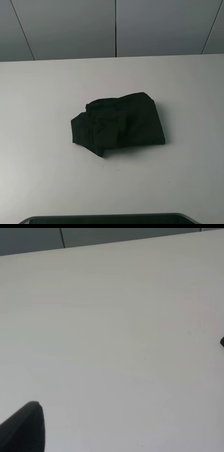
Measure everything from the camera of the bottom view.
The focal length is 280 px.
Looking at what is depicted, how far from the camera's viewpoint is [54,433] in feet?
1.249

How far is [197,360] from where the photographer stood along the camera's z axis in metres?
0.441

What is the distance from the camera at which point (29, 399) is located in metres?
0.415

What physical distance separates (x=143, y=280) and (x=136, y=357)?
186 mm

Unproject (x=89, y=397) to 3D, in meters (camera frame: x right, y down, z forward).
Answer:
(-0.032, 0.083, 0.411)

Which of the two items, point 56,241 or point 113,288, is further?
point 56,241

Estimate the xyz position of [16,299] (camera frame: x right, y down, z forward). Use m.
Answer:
(-0.182, -0.076, 0.552)

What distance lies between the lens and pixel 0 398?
0.419 metres

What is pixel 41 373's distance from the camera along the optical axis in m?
0.443

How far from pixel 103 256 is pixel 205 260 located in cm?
21.9

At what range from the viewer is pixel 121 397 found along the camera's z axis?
408 millimetres

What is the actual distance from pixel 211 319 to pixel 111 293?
19.1 cm

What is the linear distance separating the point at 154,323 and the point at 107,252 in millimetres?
233

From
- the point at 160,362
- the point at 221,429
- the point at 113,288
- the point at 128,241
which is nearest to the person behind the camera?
the point at 221,429

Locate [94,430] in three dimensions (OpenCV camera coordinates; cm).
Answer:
(-2.3, 12.0, 37.9)

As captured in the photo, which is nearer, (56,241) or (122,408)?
(122,408)

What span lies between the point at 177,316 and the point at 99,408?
0.714ft

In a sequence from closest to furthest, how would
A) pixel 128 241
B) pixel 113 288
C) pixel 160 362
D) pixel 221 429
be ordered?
1. pixel 221 429
2. pixel 160 362
3. pixel 113 288
4. pixel 128 241

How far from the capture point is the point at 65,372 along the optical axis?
441 millimetres

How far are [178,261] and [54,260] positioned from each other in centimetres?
27.0

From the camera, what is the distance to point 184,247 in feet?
2.075

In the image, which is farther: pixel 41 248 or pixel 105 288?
pixel 41 248

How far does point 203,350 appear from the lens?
1.484 feet
